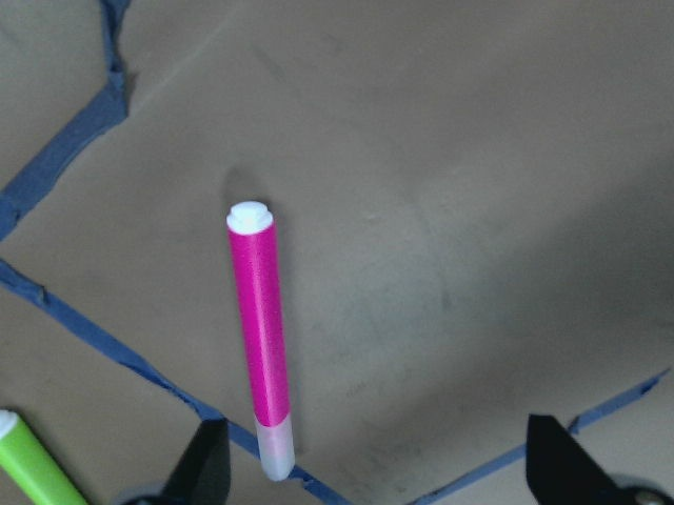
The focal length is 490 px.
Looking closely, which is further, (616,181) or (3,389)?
(3,389)

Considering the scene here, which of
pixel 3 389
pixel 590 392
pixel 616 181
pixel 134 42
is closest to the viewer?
pixel 134 42

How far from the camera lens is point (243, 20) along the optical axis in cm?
13.5

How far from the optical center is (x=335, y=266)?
0.180 meters

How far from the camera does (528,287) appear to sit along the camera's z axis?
192 mm

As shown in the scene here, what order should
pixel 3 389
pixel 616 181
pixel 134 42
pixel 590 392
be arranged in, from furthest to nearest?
pixel 590 392 → pixel 3 389 → pixel 616 181 → pixel 134 42

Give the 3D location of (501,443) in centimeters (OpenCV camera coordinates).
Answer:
(7.9, 9.6, 24.1)

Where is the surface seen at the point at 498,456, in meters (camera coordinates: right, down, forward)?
(0.079, 0.105, 0.247)

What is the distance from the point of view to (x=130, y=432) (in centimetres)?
21.7

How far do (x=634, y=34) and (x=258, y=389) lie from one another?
17.8 centimetres

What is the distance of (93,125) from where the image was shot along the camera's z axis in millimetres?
147

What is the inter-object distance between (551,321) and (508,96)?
3.90 inches

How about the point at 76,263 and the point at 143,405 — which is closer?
the point at 76,263

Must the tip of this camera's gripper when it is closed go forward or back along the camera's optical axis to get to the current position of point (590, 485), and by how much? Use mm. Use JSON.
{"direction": "back", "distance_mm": 50}

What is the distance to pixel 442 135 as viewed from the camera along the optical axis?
0.514ft

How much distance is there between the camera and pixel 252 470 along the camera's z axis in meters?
0.238

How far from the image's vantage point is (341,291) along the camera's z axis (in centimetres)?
18.6

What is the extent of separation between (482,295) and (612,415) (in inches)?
4.28

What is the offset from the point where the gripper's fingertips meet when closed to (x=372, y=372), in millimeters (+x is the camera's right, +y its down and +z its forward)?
(2, -7, 50)

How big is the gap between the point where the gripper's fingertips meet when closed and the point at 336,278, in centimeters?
5.6

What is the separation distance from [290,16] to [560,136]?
0.308 feet

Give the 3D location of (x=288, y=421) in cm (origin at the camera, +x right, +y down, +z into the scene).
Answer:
(-2.4, 7.4, 20.9)

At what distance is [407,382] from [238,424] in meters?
0.079

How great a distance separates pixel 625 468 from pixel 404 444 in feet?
0.416

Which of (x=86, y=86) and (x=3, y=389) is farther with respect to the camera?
(x=3, y=389)

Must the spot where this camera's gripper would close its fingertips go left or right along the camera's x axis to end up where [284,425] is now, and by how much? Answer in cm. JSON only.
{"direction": "left", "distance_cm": 3.5}

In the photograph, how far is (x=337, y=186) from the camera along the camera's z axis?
0.163 metres
